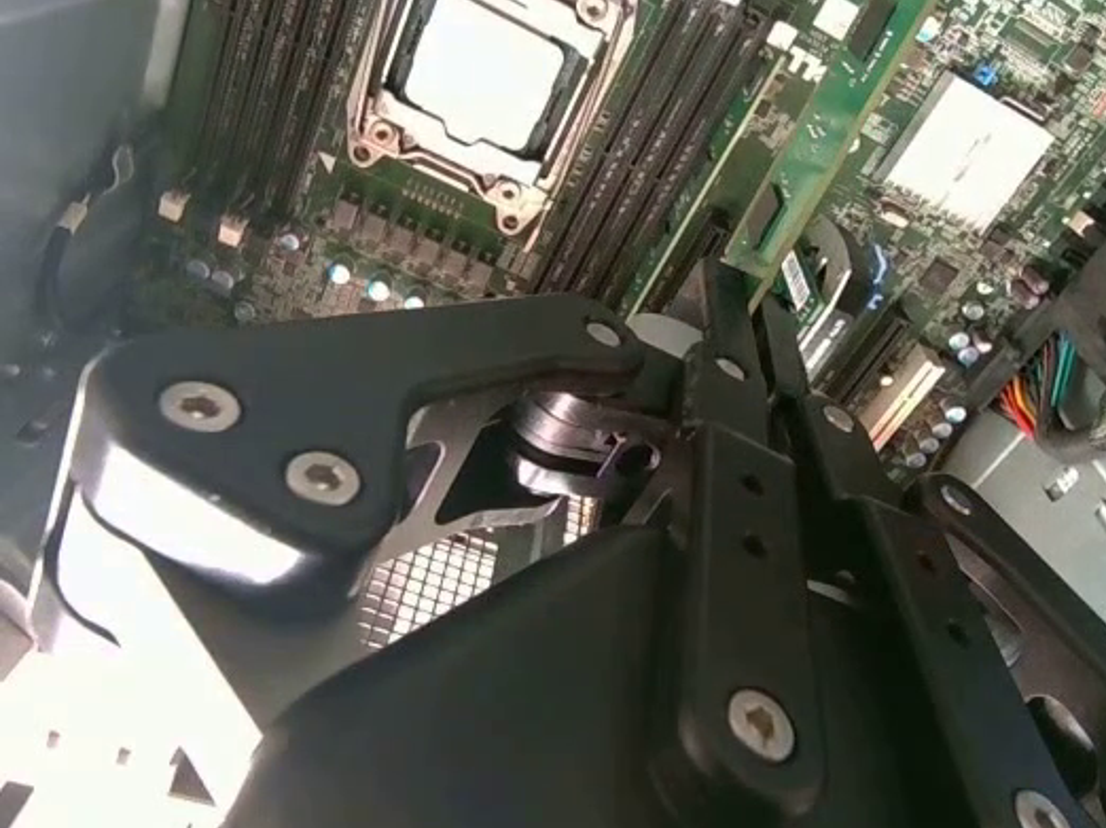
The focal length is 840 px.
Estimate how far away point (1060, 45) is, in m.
0.279
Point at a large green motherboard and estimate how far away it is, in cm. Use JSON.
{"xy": [1020, 20], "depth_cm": 27.5}
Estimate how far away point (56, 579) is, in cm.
8.0
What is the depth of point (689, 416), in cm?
11.0
